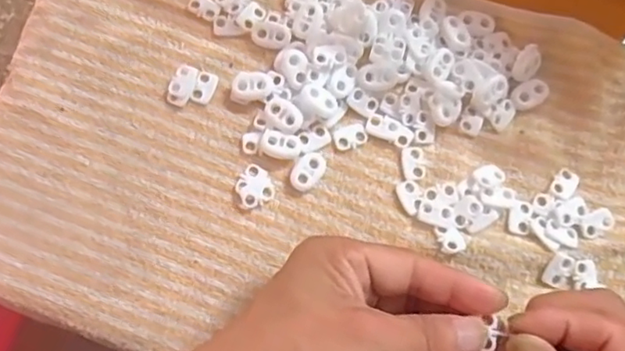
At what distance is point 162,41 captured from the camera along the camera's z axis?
0.334 meters

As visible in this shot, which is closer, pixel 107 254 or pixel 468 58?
pixel 107 254

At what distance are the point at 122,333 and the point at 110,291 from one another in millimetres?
22

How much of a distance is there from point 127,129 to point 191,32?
67 mm

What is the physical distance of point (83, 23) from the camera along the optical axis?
0.332 m

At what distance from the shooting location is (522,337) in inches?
10.49

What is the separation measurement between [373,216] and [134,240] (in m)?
0.127

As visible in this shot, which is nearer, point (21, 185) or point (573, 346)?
point (573, 346)

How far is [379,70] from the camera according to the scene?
332 millimetres

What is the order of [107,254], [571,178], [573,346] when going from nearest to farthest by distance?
[573,346]
[107,254]
[571,178]

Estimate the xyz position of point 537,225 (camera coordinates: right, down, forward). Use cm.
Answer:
(12.0, 2.6, 33.0)

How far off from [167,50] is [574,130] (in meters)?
0.235

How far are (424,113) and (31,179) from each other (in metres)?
0.216

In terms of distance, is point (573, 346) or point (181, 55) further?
point (181, 55)

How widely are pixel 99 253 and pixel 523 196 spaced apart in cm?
22.9

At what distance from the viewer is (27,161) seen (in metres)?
0.312

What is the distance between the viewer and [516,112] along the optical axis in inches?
13.62

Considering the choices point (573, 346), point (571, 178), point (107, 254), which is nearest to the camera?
point (573, 346)

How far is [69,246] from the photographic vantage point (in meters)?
0.305

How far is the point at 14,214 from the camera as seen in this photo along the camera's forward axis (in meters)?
0.306

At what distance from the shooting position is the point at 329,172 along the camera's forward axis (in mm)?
328

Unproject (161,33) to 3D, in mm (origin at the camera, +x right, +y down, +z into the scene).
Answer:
(-87, -82, 335)

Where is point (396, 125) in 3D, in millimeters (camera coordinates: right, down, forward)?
(46, -28, 334)
